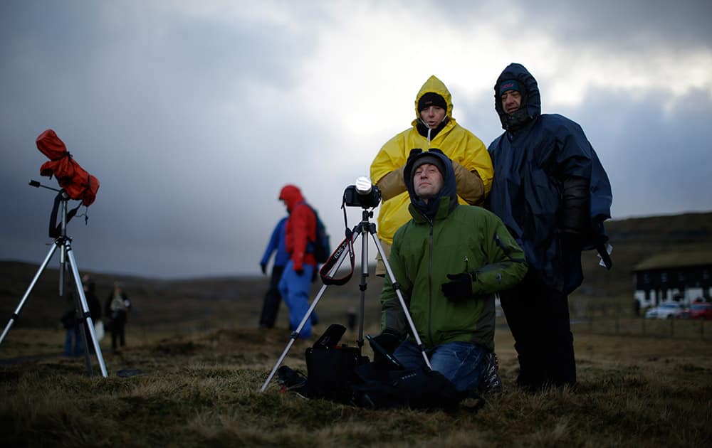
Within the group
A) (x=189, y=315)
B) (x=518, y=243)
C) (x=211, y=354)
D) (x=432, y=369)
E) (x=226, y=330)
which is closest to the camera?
(x=432, y=369)

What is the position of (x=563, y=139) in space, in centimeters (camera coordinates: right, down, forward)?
(185, -76, 485)

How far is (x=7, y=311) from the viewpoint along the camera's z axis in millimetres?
33438

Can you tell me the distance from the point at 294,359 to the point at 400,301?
498cm

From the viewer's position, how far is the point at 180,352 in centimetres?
1018

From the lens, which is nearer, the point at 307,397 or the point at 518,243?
the point at 307,397

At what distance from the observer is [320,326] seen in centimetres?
2698

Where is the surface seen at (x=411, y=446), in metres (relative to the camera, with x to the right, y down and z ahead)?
(0.30, 1.18, 2.88)

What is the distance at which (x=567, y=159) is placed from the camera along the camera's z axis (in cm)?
480

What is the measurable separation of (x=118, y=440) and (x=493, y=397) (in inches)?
105

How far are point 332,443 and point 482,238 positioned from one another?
2.09 metres

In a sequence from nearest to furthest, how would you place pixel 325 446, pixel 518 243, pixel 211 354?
pixel 325 446 < pixel 518 243 < pixel 211 354

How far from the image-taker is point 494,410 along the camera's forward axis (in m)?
3.76

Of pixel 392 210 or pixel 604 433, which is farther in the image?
pixel 392 210

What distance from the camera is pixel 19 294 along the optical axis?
40031mm

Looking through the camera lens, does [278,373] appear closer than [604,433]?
No

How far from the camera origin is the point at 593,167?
4.73 meters

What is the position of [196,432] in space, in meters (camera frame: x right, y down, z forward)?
(-0.87, 1.13, 2.95)

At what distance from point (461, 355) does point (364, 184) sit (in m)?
1.50

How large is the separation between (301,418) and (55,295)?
51.3m

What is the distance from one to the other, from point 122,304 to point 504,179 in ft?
43.0

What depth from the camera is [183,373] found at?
17.1 feet

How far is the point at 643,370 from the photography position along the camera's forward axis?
22.6 ft
